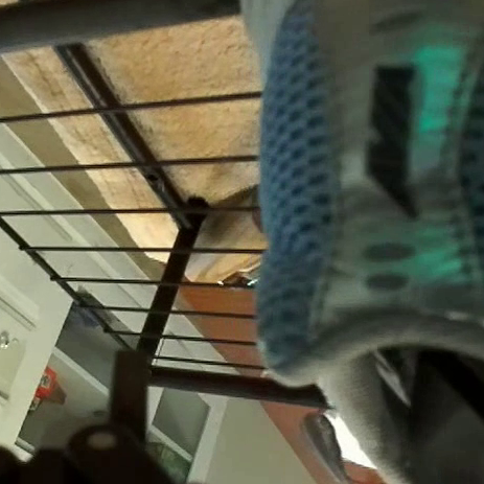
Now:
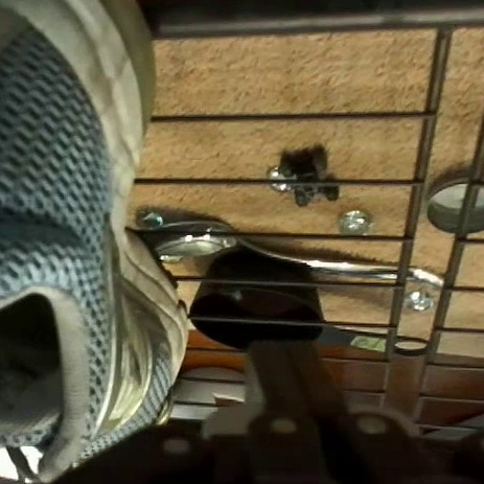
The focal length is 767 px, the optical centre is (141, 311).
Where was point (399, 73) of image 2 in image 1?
out of view
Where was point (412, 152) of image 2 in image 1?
out of view
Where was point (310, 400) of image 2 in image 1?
on the gripper
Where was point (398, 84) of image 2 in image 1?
out of view
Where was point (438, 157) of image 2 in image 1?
out of view
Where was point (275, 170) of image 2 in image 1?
out of view
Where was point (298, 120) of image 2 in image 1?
out of view
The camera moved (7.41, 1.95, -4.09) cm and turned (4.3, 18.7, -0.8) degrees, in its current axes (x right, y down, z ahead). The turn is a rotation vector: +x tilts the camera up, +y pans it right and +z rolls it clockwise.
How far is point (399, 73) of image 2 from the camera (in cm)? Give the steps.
Same point in image 1: out of view, so can't triangulate
Depth by eye ≈ 38.0 cm
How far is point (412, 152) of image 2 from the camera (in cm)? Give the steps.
Same point in image 1: out of view, so can't triangulate
Depth by eye ≈ 42.0 cm
